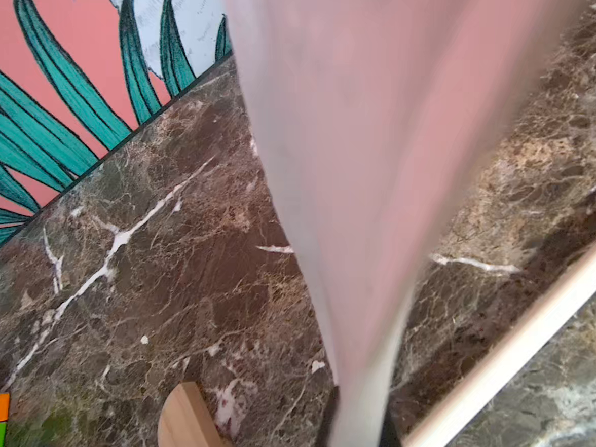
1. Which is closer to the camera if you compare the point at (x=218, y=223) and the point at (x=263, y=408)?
Of the point at (x=218, y=223) and the point at (x=263, y=408), nearest the camera position is the point at (x=263, y=408).
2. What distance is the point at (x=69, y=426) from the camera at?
The distance from the camera to the point at (x=69, y=426) comes out to 28.3 centimeters.
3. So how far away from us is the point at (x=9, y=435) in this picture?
The point at (x=9, y=435) has a depth from the camera of 30.7 centimeters.
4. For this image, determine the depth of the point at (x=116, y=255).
Measured from the camera, the point at (x=116, y=255) is 31.2 centimeters away.
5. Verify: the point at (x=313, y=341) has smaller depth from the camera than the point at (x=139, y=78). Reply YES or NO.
YES
